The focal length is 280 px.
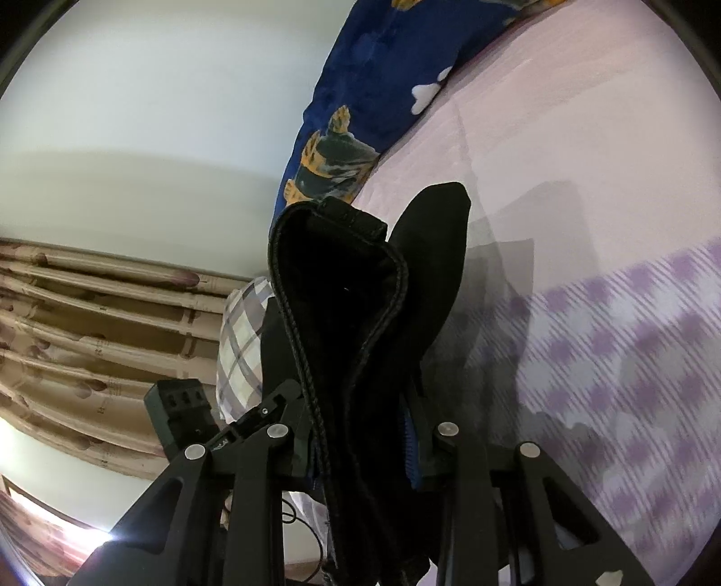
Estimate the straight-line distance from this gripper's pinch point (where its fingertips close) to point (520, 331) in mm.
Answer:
96

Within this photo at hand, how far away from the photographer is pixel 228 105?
14.08 inches

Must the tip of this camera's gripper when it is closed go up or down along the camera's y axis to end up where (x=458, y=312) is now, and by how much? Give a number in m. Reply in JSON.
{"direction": "up", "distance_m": 0.032}

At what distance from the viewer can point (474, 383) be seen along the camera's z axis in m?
0.165

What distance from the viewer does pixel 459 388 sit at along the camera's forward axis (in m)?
0.177

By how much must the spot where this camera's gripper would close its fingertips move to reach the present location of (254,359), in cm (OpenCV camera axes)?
(-30.7, 11.7, 63.0)

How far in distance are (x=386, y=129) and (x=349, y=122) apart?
0.044 meters

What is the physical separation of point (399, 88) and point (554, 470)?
0.311 meters

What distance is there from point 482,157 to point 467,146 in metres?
0.026

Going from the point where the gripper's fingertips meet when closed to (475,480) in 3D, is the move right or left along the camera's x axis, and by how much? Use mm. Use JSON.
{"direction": "right", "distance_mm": 28}

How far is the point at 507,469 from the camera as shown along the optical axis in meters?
0.064

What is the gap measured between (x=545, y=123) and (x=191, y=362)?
1.272 meters

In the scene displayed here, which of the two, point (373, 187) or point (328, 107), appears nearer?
point (328, 107)

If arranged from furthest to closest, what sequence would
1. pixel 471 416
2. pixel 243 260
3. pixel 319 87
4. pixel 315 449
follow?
pixel 243 260, pixel 319 87, pixel 471 416, pixel 315 449

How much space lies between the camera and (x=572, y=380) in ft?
0.349

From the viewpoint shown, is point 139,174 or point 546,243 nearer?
point 546,243

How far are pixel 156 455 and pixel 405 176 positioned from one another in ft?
4.576

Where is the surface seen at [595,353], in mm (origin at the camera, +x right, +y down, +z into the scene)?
(115, 23, 97)

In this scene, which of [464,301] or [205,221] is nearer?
[464,301]

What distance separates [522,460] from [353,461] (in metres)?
0.053

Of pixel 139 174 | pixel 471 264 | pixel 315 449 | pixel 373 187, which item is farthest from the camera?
pixel 139 174

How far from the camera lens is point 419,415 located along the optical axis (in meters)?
0.085

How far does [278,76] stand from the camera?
0.311 meters

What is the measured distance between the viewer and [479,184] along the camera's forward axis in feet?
0.608

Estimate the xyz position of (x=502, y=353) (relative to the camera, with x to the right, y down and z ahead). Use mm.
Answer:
(87, 28, 151)

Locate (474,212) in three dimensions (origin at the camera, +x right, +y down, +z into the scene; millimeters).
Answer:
(87, -71, 189)

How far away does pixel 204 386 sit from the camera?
104.6cm
